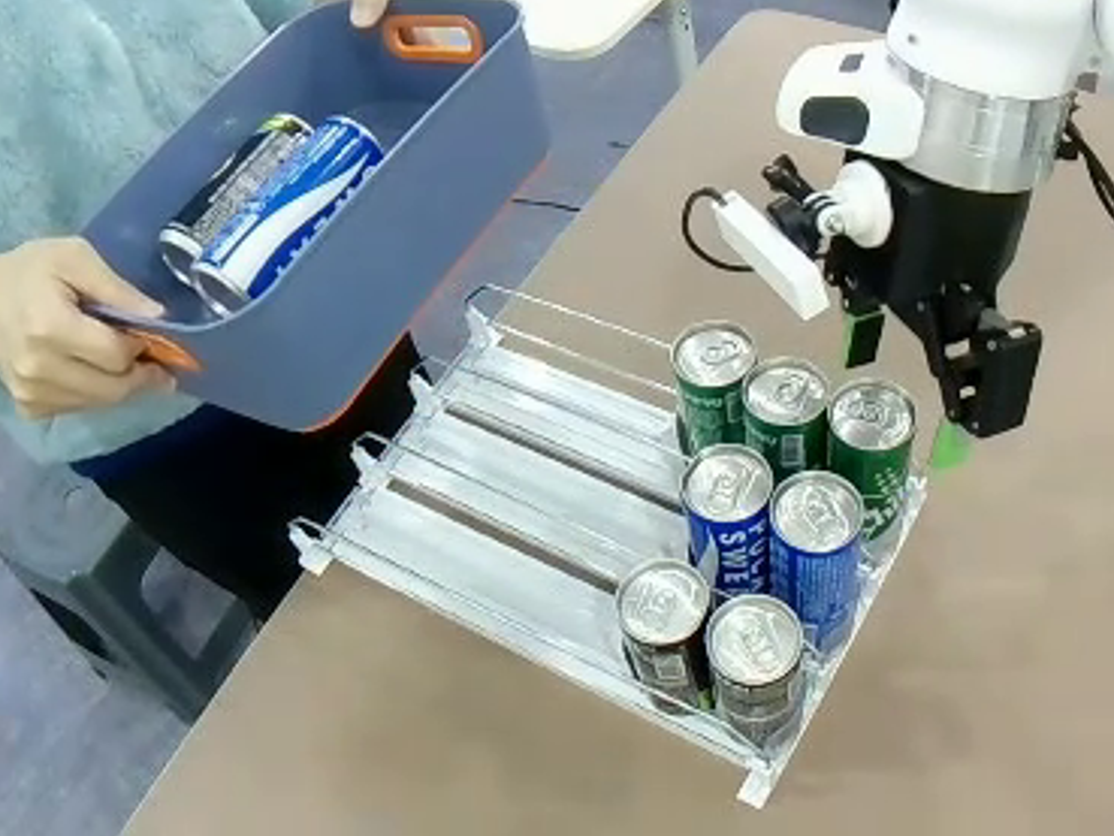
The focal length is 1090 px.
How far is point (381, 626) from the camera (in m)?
0.750
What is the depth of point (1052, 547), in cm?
70.0
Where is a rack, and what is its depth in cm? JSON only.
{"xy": [523, 487], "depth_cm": 78.2}
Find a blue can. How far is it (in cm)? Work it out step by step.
Position in the image: (819, 508)
Edges: (771, 562), (861, 562)
Span in pixels = 861 - 771 = 90 px
True span: about 5.0 cm
Distance from the camera = focal length * true span / span in pixels = 1090 * 5.0 / 90 = 60.6 cm
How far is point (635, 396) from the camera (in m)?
0.807
